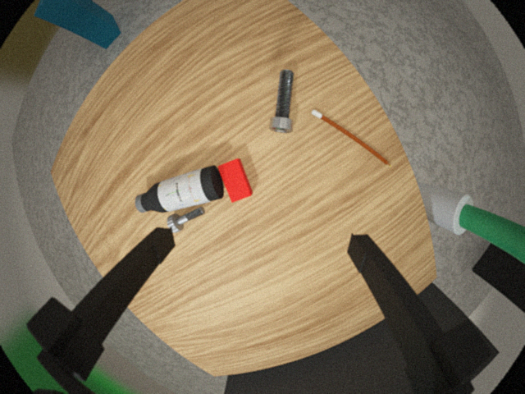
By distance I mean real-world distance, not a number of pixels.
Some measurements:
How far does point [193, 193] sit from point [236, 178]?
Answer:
~59 mm
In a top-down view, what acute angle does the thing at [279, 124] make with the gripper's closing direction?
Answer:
~85 degrees
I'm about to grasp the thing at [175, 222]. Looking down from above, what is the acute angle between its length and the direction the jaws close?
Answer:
~26 degrees
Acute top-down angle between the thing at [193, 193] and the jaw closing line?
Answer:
~15 degrees
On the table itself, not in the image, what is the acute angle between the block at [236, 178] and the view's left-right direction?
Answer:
~70 degrees
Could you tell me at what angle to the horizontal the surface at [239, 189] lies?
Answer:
~0 degrees
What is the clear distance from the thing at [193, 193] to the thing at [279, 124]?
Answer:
~86 mm
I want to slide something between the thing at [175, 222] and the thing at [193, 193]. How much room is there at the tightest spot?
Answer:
~7 mm
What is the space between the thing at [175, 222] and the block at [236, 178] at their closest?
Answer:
~46 mm
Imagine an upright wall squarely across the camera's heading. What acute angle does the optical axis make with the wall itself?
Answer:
~12 degrees
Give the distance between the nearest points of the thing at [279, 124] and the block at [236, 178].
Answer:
~56 mm
